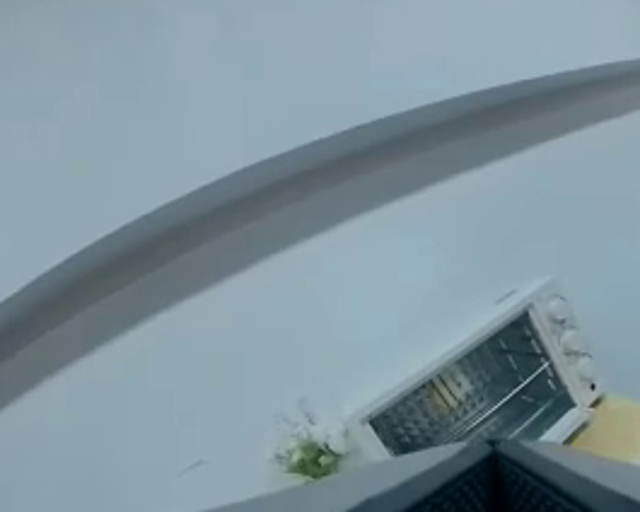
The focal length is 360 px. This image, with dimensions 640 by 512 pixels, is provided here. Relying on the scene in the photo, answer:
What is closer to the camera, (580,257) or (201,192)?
(201,192)

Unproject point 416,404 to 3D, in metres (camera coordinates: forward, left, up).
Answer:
(0.736, -0.188, -0.321)

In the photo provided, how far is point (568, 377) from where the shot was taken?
1.663ft

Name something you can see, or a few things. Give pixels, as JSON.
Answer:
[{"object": "oven", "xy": [476, 382]}]

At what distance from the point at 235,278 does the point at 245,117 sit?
362mm

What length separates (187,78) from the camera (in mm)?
837

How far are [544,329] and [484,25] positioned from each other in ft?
2.87

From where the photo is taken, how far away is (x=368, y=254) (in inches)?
36.37

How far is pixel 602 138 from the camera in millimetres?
986

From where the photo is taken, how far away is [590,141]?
98.5cm

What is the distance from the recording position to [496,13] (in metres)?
0.88

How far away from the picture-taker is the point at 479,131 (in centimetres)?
98.4

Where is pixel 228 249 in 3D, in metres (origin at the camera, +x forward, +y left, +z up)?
(0.930, 0.218, 0.014)

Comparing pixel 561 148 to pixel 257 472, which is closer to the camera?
pixel 257 472

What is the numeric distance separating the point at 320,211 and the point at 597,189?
0.90m

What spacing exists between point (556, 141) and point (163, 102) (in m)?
1.11

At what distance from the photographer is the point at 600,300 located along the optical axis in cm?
88.5
